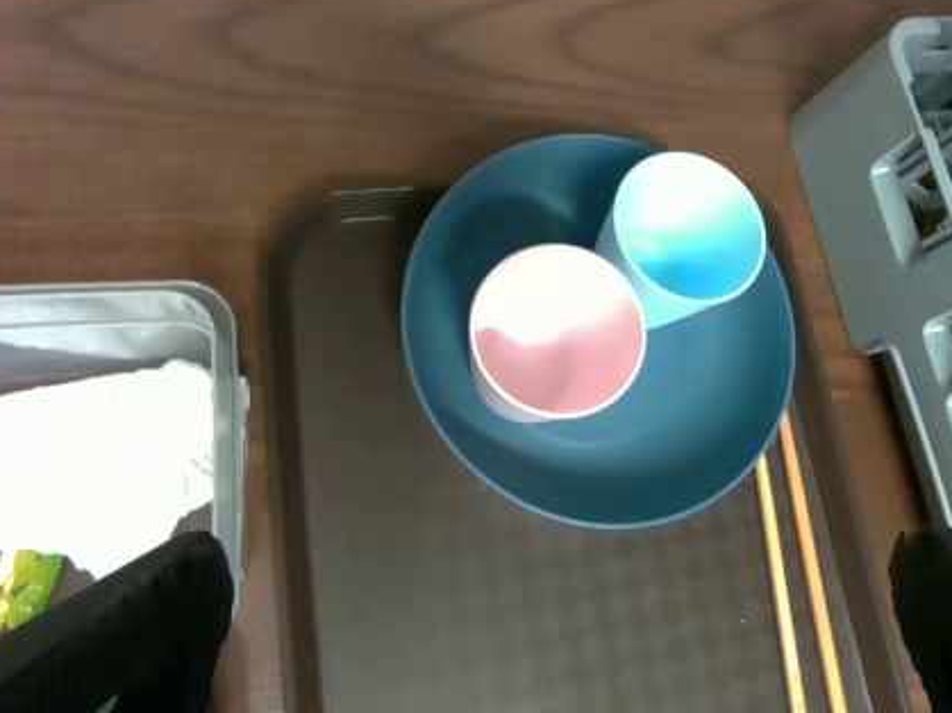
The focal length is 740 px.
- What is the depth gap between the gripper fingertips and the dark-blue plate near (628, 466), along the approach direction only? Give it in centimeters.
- 23.9 cm
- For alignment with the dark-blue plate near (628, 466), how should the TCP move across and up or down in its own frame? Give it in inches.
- 1.3 in to the right, 6.8 in down
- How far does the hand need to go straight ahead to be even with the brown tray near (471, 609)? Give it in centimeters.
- 18.2 cm
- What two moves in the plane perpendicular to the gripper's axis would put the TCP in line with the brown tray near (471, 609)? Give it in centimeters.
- 4.4 cm to the left, 21.4 cm down
